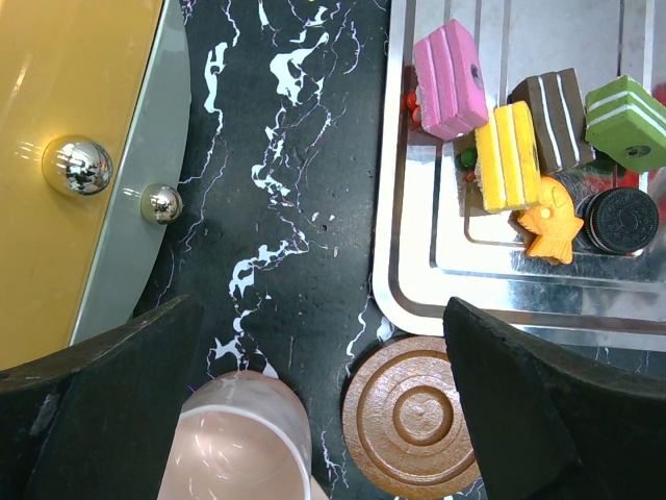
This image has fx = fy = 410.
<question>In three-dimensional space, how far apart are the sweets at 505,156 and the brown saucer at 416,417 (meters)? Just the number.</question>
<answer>0.180</answer>
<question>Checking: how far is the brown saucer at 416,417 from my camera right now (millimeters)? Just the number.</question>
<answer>275</answer>
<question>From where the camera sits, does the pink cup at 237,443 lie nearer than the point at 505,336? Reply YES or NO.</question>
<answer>NO.</answer>
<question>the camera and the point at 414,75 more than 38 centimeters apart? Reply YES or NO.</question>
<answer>NO.</answer>
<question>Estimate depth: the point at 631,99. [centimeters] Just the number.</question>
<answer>24.2</answer>
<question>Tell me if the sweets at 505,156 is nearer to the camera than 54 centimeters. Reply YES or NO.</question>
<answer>YES.</answer>
